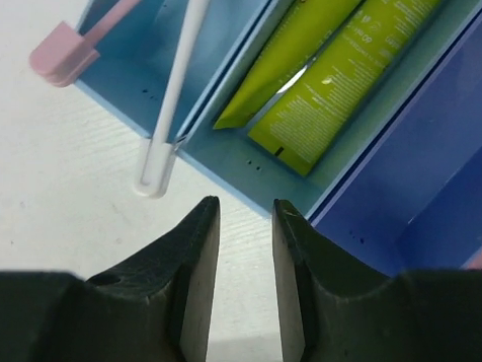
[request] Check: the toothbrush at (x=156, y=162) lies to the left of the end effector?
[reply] Yes
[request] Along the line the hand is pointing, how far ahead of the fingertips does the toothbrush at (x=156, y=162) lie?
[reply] About 3.7 centimeters
